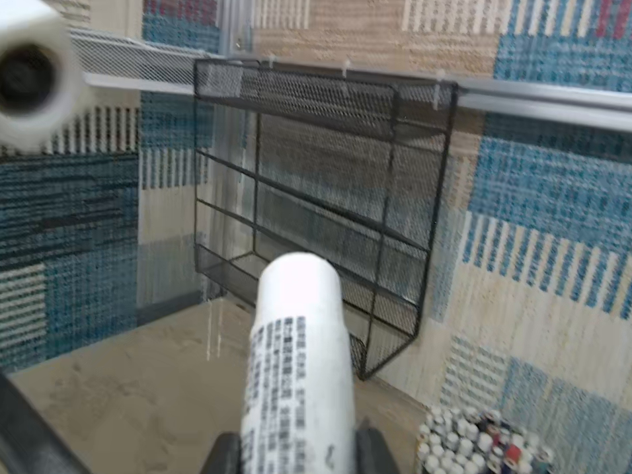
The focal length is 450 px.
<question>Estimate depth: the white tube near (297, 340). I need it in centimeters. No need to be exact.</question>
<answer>Depth: 10 centimeters.</answer>
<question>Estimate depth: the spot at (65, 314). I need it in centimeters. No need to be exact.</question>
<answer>Depth: 65 centimeters.</answer>
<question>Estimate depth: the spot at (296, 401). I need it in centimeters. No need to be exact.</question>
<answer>Depth: 9 centimeters.</answer>
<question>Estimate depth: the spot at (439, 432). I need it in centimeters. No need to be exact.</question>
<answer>Depth: 28 centimeters.</answer>
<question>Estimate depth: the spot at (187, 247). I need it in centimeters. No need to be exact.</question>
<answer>Depth: 79 centimeters.</answer>
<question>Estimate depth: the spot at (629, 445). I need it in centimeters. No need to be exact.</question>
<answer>Depth: 48 centimeters.</answer>
